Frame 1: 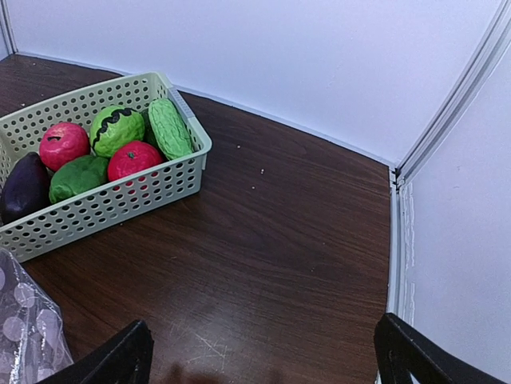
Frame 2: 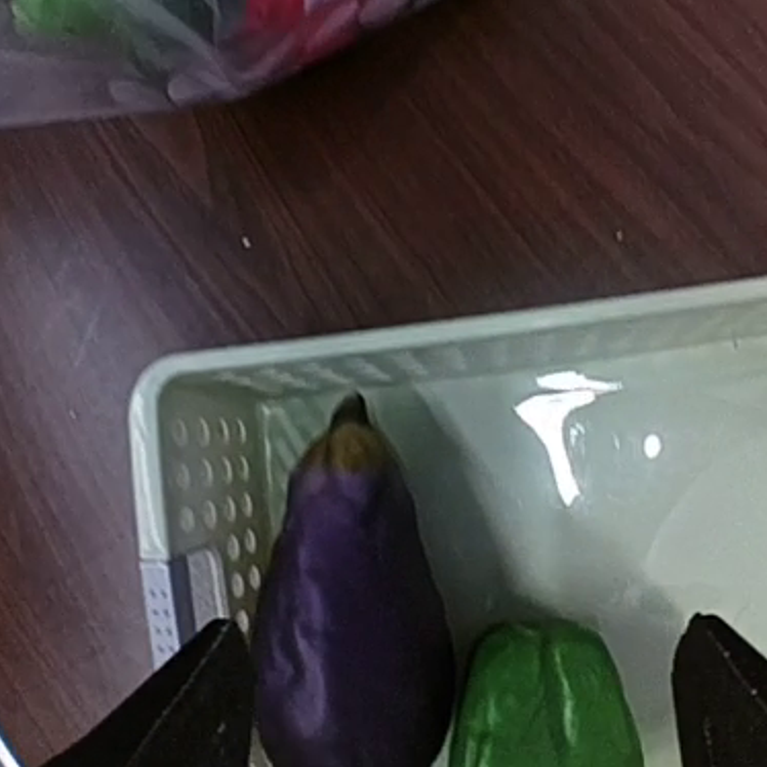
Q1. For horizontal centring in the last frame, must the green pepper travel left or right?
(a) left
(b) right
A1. a

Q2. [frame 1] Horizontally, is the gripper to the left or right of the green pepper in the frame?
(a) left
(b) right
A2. b

